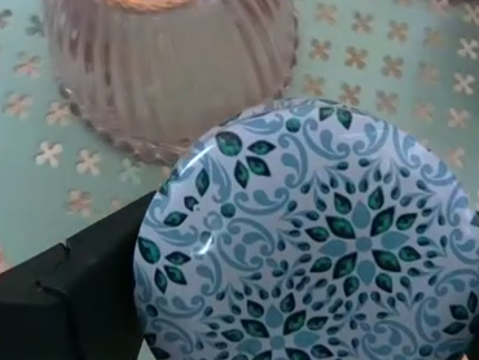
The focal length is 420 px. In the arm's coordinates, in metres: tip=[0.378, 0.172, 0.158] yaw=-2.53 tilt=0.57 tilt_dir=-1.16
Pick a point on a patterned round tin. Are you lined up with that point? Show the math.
Patterned round tin: at (311, 238)
Where the gripper would land: (294, 209)
Offset right in the picture ≈ -0.004 m
Offset up in the picture ≈ -0.006 m
Picture right, in the arm's axes = (cos(yaw), sin(yaw)) = (cos(-2.53), sin(-2.53)) = (-0.819, -0.574)
Picture up, in the arm's axes = (-sin(yaw), cos(yaw)) = (0.574, -0.819)
Move = offset right × picture right + offset up × picture up = -0.004 × (-0.819, -0.574) + (-0.006) × (0.574, -0.819) = (0.000, 0.007) m
Goal = tip + move = (0.378, 0.172) + (0.000, 0.007) = (0.378, 0.179) m
Distance to move = √(0.000² + 0.007²) = 0.007 m
Lined up (within 0.02 m)? 0.007 < 0.02, so yes
